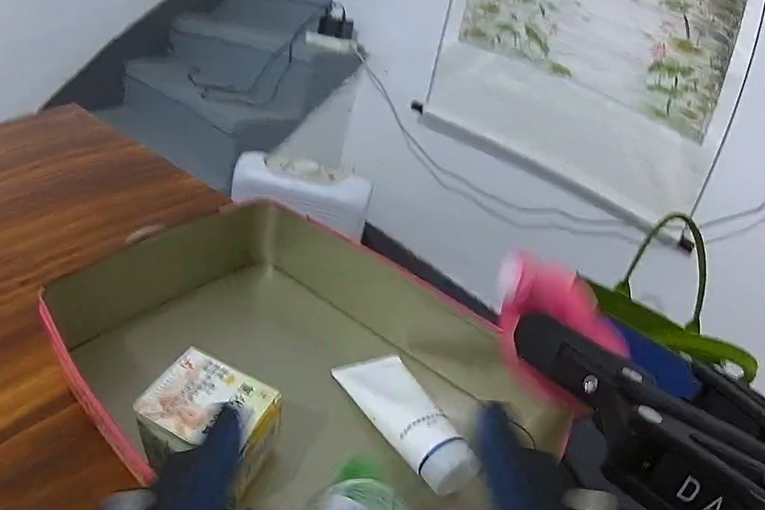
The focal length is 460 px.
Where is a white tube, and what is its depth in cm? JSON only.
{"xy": [412, 416], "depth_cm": 22.8}
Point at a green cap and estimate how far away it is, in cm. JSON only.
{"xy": [362, 469], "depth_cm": 21.5}
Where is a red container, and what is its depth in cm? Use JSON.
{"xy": [89, 400], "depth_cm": 16.2}
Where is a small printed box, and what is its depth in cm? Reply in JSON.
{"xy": [205, 400], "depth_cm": 18.5}
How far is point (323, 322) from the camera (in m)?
0.311
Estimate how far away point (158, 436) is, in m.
0.170
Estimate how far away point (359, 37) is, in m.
1.265
